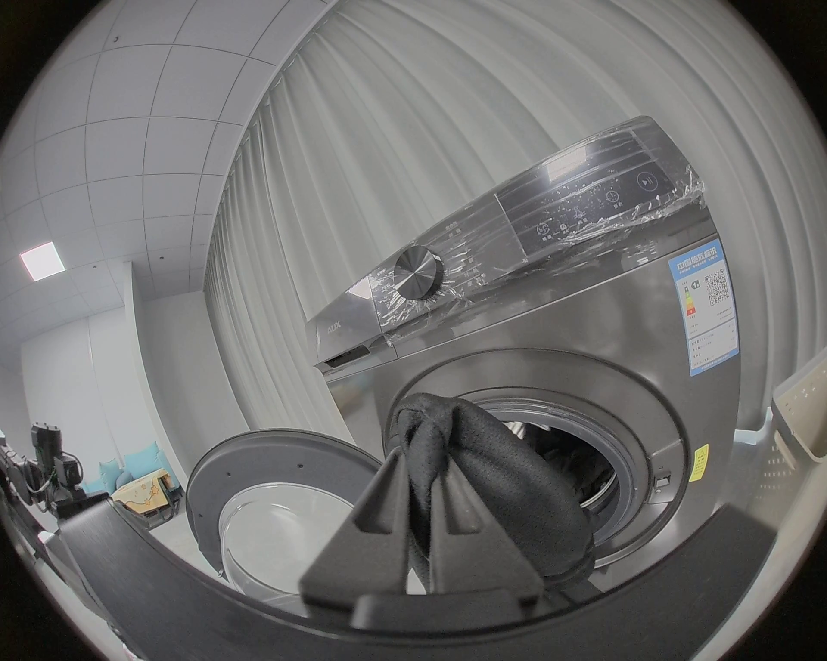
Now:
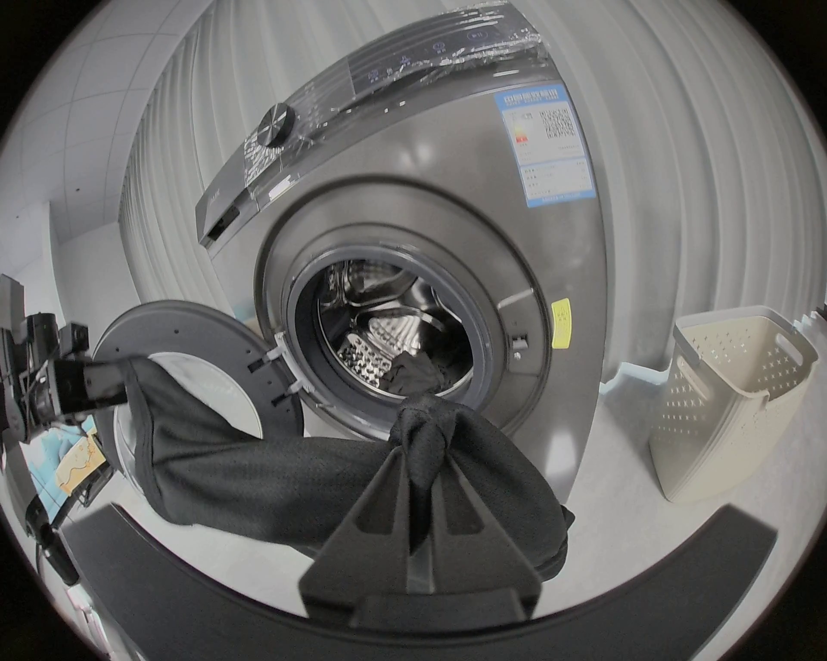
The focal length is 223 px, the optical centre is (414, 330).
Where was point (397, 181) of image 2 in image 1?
[572, 355]
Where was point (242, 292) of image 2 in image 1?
[365, 423]
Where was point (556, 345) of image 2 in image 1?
[692, 479]
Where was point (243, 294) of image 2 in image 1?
[366, 425]
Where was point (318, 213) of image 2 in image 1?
[475, 373]
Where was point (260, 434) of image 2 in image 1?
hidden
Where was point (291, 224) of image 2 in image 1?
[438, 378]
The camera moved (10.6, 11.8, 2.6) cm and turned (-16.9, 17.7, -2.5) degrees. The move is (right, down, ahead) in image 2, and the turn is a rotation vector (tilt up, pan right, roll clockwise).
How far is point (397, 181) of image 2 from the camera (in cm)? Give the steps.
In image 1: (572, 355)
Lens distortion: too large to triangulate
Estimated depth ≈ 19.9 cm
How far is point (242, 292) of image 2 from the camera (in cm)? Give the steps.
In image 1: (365, 423)
Lens distortion: too large to triangulate
Estimated depth ≈ 35.1 cm
